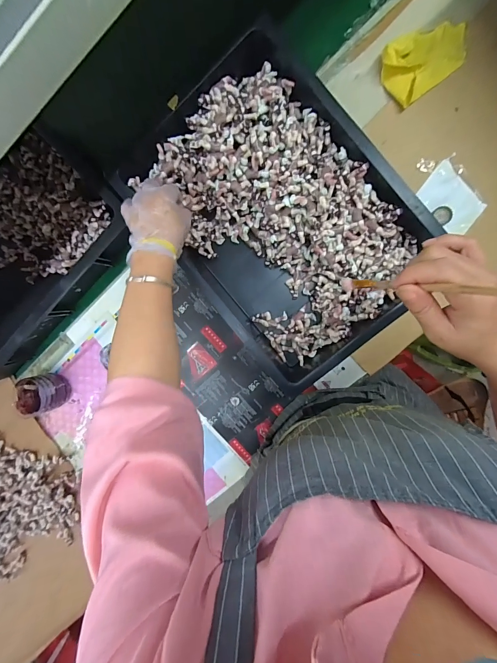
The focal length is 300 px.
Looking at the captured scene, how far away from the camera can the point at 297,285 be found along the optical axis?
50.3cm

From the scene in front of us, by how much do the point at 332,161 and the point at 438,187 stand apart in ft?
0.610

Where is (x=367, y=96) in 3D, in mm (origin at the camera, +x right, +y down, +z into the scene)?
(194, -383, 482)

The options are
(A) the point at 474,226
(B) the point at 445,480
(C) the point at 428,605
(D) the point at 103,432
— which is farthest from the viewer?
(A) the point at 474,226

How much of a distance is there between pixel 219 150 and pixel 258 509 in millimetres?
459

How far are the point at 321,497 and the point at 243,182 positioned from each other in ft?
1.428

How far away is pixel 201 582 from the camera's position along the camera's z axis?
7.41 inches

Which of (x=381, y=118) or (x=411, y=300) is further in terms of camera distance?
(x=381, y=118)

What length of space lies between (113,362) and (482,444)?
0.345 meters

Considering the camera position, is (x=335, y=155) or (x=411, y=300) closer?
(x=411, y=300)

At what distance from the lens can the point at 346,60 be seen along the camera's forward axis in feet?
1.559

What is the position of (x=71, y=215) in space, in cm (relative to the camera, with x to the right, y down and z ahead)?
(-29.5, -19.2, 49.3)

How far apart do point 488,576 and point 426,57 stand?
2.100 feet

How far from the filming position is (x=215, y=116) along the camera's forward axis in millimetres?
436

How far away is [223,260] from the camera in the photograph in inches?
20.57

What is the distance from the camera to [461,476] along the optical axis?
0.210 metres

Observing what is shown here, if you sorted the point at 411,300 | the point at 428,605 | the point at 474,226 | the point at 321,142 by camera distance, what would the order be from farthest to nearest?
the point at 474,226 → the point at 321,142 → the point at 411,300 → the point at 428,605

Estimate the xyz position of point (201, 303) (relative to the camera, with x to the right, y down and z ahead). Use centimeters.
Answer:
(-8.7, -5.1, 54.5)

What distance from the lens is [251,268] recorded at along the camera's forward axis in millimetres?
521

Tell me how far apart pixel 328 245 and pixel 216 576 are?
1.342 ft

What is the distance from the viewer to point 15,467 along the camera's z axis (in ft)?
1.964

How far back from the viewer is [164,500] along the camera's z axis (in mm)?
227

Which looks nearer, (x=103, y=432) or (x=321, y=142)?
(x=103, y=432)
